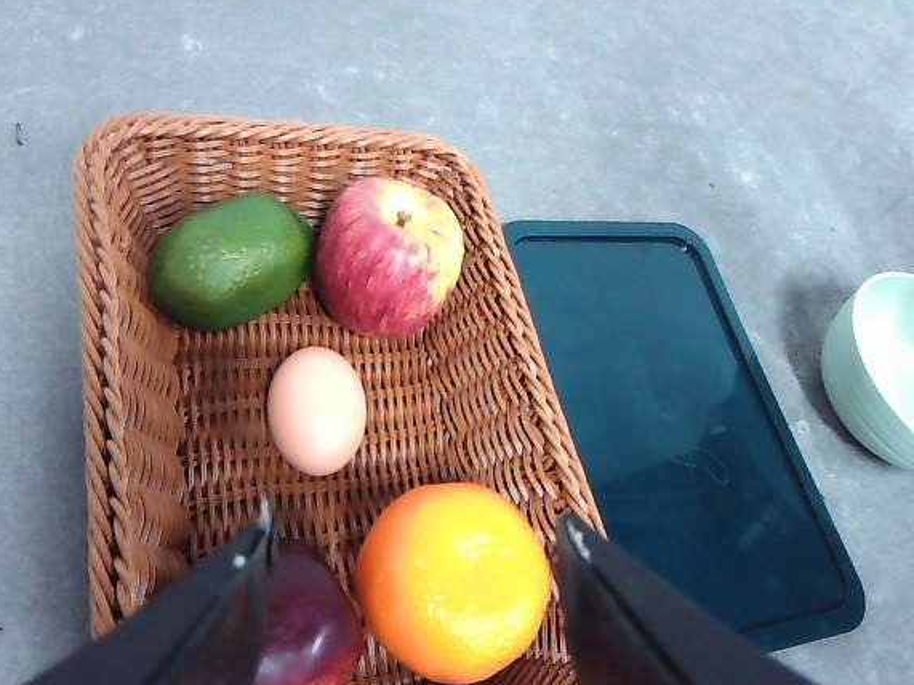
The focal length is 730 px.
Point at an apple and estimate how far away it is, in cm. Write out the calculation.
Position in the image: (389, 255)
Edges: (351, 329), (421, 189)
Size in the image = sqrt((421 - 351)^2 + (329 - 189)^2) = 157 px
Actual size: about 7.7 cm
Depth = focal length * actual size / size in the image = 730 * 7.7 / 157 = 35.8 cm
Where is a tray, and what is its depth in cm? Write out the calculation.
Position in the image: (660, 399)
Edges: (582, 222), (777, 651)
Size in the image = sqrt((777 - 582)^2 + (651 - 222)^2) = 471 px
Actual size: about 27.4 cm
Depth = focal length * actual size / size in the image = 730 * 27.4 / 471 = 42.5 cm
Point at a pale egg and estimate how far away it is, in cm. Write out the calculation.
Position in the image: (317, 408)
Edges: (317, 348), (317, 476)
Size in the image = 476 - 348 = 128 px
Actual size: about 5.8 cm
Depth = focal length * actual size / size in the image = 730 * 5.8 / 128 = 33.1 cm
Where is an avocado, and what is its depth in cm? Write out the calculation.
Position in the image: (229, 258)
Edges: (154, 299), (307, 223)
Size in the image = sqrt((307 - 154)^2 + (299 - 223)^2) = 171 px
Actual size: about 7.9 cm
Depth = focal length * actual size / size in the image = 730 * 7.9 / 171 = 33.7 cm
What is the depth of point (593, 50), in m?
0.595
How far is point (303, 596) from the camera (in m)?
0.254
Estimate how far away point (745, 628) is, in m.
0.382
